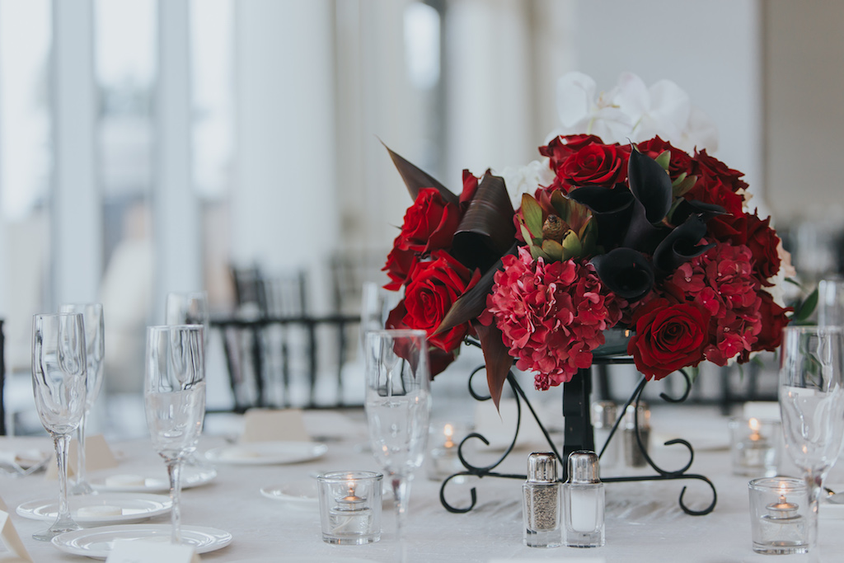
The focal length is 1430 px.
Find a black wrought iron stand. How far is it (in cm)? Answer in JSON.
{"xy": [576, 435], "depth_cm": 139.9}
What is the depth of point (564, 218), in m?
1.339
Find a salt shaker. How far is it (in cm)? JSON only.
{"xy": [541, 502], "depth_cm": 127.2}
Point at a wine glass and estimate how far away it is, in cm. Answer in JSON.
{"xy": [59, 394], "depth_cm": 130.6}
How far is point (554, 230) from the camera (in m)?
1.316
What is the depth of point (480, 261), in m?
1.392
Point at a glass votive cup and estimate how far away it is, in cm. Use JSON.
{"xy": [779, 515], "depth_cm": 125.2}
